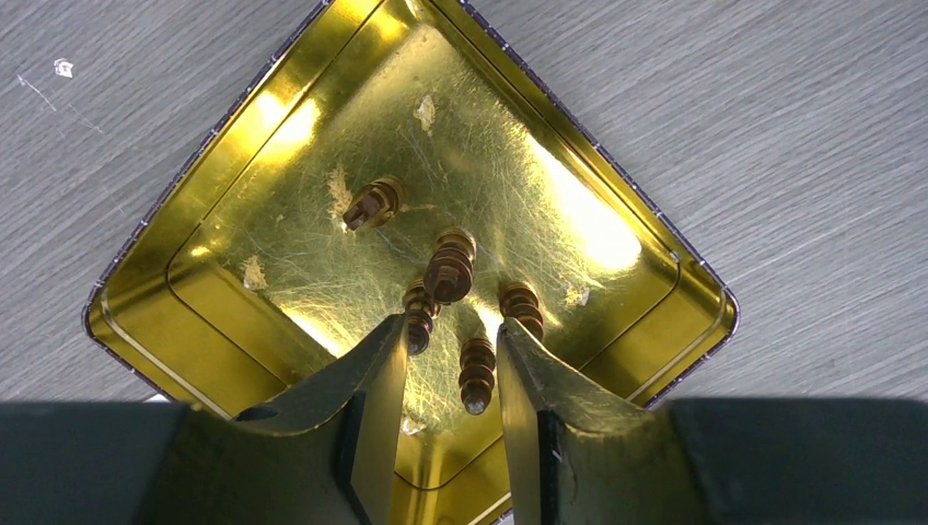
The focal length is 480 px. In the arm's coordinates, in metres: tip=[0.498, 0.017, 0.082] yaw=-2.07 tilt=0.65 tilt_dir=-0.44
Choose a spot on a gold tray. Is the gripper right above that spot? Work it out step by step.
Gold tray: pixel (243, 290)
Where the gripper would land: (457, 277)
Offset right in the image: about -0.098 m
Offset up in the image: about -0.007 m
Image right, in the arm's axes = (cos(yaw), sin(yaw)) = (cos(-2.07), sin(-2.07)) = (-0.479, -0.878)
Image up, in the arm's axes = (-sin(yaw), cos(yaw)) = (0.878, -0.479)
Move = offset right * image right + offset up * image up = -0.098 * (-0.479, -0.878) + (-0.007) * (0.878, -0.479) = (0.041, 0.089) m
New position = tip + move = (0.498, 0.017) + (0.041, 0.089) = (0.539, 0.106) m
Distance to move = sqrt(0.041^2 + 0.089^2) = 0.098 m
Lined up (within 0.02 m)? 0.098 >= 0.02, so no
